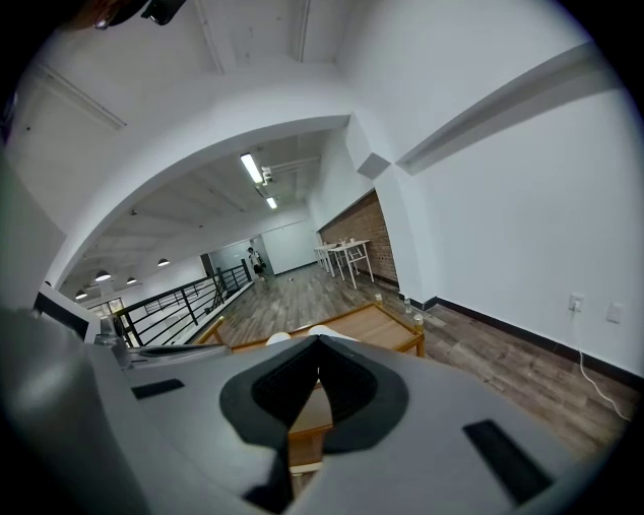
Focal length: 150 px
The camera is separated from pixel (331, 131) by 2.1 m.
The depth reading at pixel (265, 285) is 5.4 m.
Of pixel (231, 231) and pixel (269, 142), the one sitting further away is pixel (231, 231).
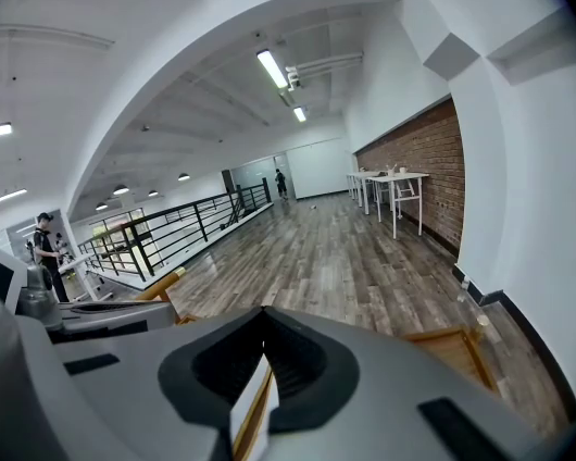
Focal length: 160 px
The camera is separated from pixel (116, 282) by 2.0 m.
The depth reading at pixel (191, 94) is 2.5 m.
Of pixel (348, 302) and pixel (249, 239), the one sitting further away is pixel (249, 239).
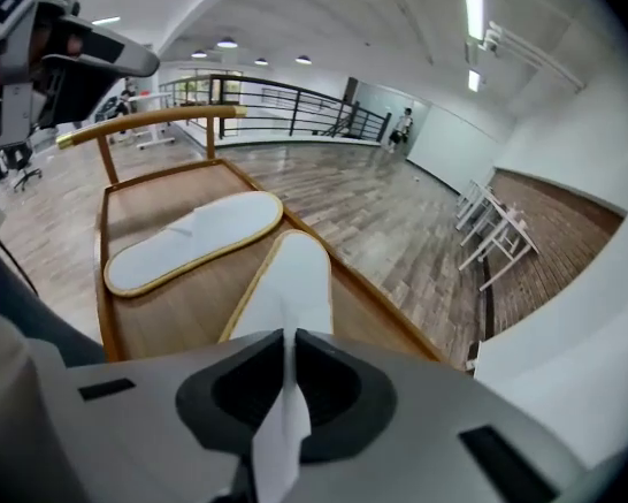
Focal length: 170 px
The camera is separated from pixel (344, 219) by 1.6 m.
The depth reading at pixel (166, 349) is 0.1 m.
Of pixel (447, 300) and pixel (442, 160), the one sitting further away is pixel (442, 160).
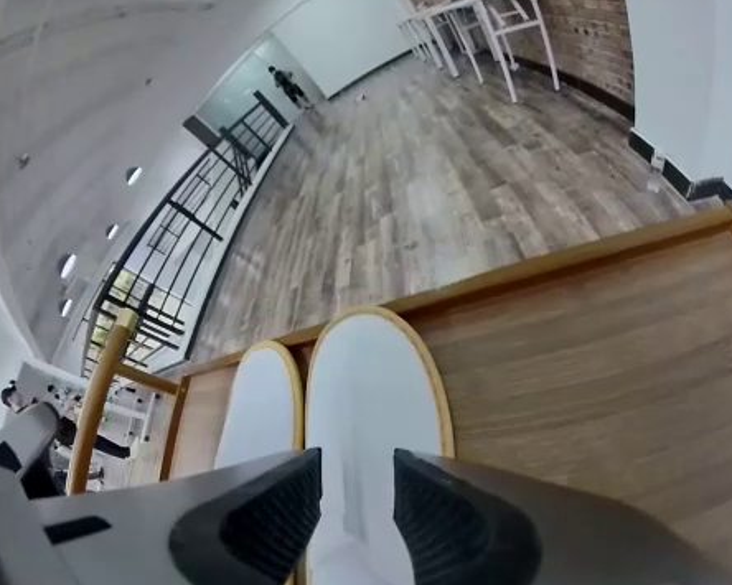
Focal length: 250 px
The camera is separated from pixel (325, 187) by 2.2 m.
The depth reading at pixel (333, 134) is 3.1 m.
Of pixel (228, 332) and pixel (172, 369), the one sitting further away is pixel (172, 369).
